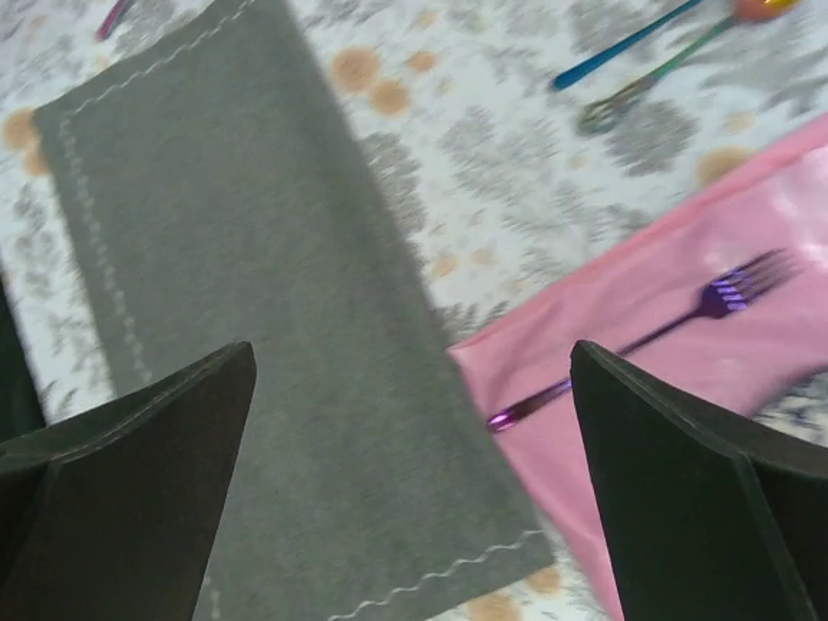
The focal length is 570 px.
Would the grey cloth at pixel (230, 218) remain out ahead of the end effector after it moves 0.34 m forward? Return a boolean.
false

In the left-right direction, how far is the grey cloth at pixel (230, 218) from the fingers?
14.4 cm left

